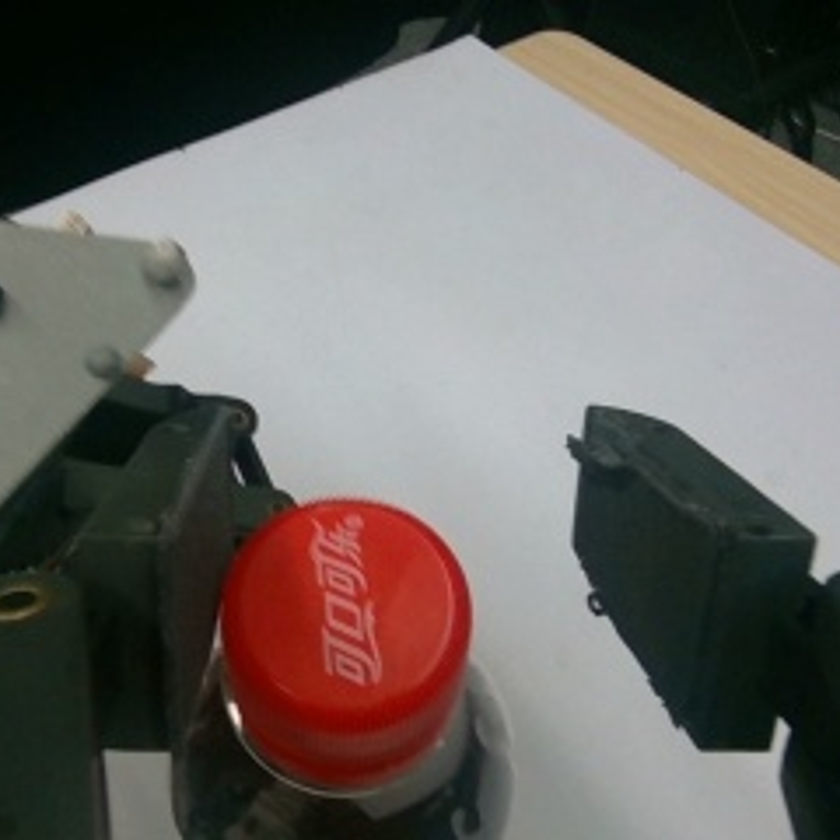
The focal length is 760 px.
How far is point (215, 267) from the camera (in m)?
0.405
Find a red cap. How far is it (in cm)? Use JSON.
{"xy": [348, 610], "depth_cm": 8.4}
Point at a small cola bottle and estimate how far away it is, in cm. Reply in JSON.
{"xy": [348, 740], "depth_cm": 7.7}
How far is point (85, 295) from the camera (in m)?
0.088
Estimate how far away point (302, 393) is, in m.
0.354
